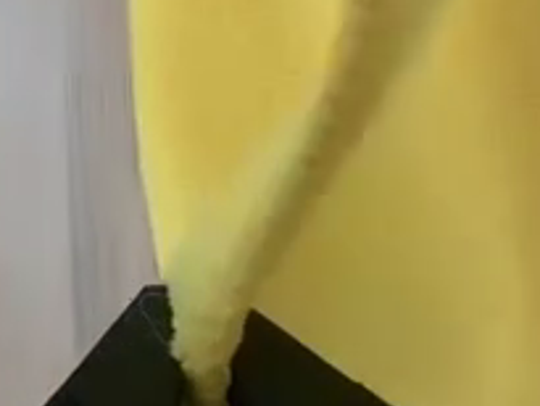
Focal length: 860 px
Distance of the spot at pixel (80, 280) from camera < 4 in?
No.
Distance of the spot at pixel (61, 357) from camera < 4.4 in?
No.
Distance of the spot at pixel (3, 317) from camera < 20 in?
Yes.
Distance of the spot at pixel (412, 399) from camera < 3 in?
No.
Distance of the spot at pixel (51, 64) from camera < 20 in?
Yes.
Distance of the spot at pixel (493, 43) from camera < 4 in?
No.
